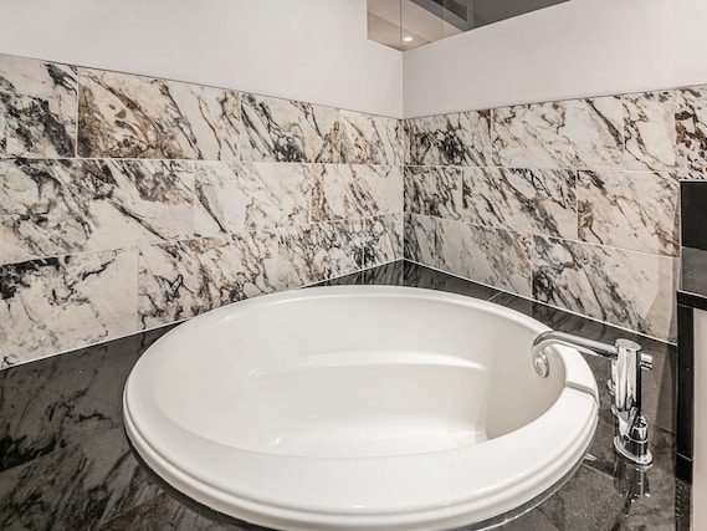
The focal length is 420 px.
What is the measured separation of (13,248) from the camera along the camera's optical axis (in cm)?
110

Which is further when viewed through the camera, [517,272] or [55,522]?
[517,272]

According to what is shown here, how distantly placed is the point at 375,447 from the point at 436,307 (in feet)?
1.78

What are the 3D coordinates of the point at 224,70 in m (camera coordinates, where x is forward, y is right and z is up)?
(1.50, -0.46, 0.69)

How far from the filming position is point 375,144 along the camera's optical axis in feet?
6.89

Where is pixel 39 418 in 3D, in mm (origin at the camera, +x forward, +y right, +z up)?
(909, -671, -326)

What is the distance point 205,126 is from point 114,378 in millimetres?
861

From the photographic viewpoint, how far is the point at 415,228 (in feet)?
7.33

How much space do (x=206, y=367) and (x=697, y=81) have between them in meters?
1.67

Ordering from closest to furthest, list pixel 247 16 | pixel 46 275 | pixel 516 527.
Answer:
pixel 516 527
pixel 46 275
pixel 247 16

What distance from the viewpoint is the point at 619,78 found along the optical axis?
1.37 meters

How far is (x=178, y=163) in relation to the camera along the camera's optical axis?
1407 mm

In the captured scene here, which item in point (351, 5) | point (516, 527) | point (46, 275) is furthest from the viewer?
point (351, 5)

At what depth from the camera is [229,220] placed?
155cm

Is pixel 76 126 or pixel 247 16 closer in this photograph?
pixel 76 126

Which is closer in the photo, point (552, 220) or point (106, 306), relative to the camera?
point (106, 306)

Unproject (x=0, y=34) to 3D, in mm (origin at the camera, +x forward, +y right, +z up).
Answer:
(1056, -874, 573)

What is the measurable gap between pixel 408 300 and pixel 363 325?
203 mm

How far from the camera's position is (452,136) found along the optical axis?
1966 millimetres

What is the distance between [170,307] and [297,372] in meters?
0.50

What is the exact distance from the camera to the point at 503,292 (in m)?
1.80

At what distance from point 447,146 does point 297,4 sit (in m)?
0.88

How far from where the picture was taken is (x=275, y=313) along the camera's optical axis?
1548 millimetres
